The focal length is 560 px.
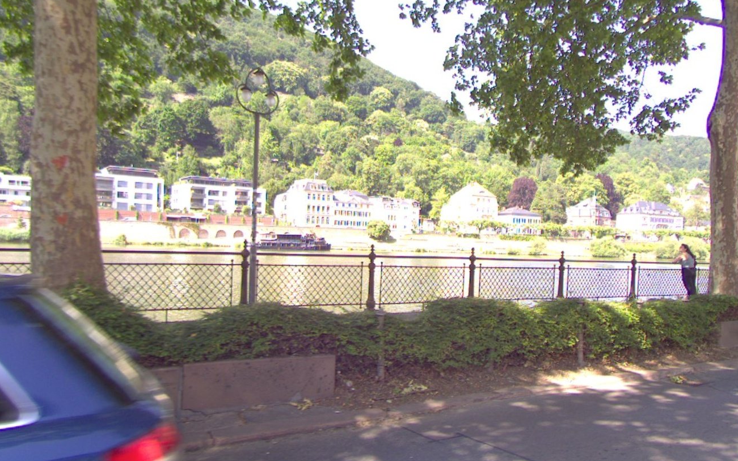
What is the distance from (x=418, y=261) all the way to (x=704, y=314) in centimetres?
497

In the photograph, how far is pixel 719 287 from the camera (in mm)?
11157

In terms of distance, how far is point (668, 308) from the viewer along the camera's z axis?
8.59 meters

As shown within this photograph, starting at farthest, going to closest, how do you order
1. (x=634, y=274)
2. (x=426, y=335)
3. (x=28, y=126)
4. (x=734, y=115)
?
1. (x=634, y=274)
2. (x=734, y=115)
3. (x=426, y=335)
4. (x=28, y=126)

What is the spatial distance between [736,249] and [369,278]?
7.34 m

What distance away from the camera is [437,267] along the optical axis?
1146 cm

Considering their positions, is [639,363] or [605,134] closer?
[639,363]

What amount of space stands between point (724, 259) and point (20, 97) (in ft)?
39.3

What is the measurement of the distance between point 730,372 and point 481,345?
3.66 m

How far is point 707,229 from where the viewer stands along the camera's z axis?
37.3ft

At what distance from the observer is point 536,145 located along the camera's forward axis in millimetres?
18020

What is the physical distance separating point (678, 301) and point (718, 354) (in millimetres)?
983

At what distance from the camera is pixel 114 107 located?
9.47 m

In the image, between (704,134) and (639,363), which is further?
(704,134)

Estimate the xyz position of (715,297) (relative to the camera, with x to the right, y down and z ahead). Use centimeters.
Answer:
(575, 107, 936)

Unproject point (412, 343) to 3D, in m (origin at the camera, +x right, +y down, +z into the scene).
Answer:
(0.46, 1.18, 6.01)

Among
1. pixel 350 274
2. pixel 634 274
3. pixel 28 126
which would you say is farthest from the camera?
pixel 634 274

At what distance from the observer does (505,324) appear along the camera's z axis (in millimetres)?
6825

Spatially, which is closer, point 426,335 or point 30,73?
point 30,73

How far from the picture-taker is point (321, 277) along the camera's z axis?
32.9ft

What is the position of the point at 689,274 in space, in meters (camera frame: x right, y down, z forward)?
(8.84, 1.18, 15.60)

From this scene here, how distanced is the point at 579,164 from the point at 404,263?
7245 mm

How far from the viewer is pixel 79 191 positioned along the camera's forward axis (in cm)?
504
